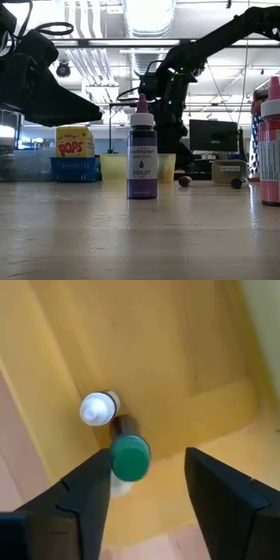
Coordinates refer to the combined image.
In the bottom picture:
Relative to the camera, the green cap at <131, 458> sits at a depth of 11 centimeters.
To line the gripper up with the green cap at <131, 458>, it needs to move 1 centimeter to the left.
